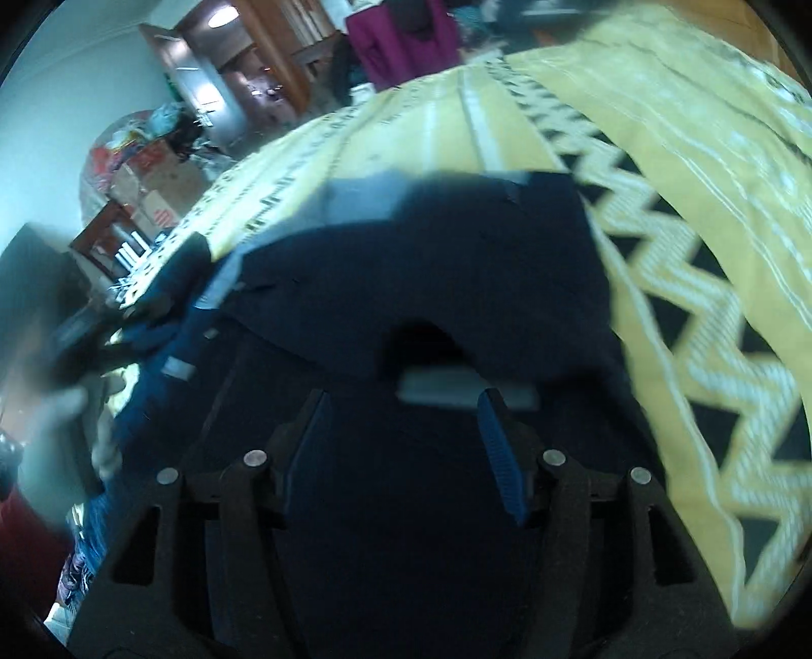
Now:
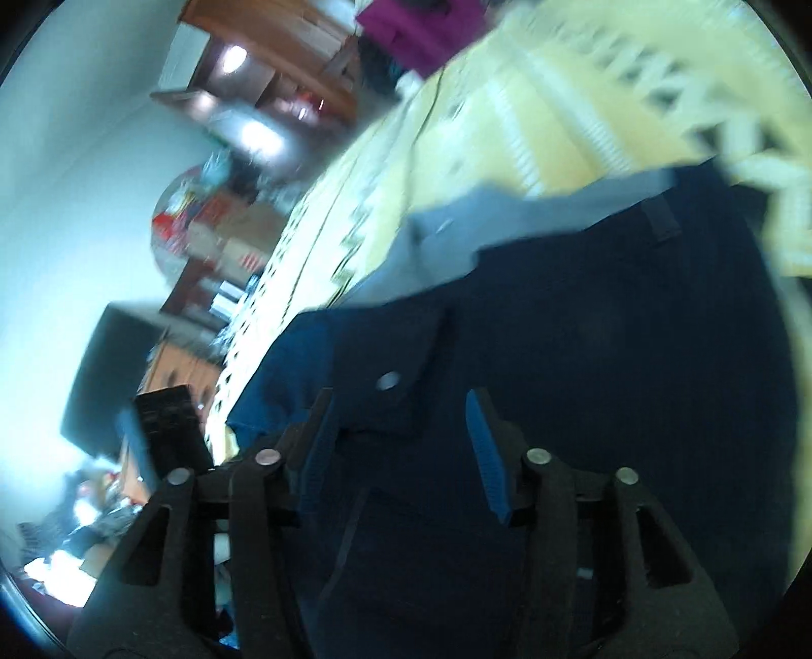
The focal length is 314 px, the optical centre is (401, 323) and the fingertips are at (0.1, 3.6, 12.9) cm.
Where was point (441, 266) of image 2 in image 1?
[341, 216]
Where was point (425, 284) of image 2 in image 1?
[324, 224]
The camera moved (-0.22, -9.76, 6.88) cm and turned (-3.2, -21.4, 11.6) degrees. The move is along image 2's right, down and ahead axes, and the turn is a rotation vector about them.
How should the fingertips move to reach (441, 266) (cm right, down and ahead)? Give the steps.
In image 1: (341, 216)
Lens distortion: too large to triangulate
Depth ≈ 30.4 cm
Right of the camera ≈ 4.0 cm
Down from the camera ≈ -5.6 cm
Offset = (right, down, depth) - fingertips = (4.0, -5.6, 30.4) - (0.1, 3.6, 12.9) = (3.9, -9.2, 17.5) cm
Between the fingers? no
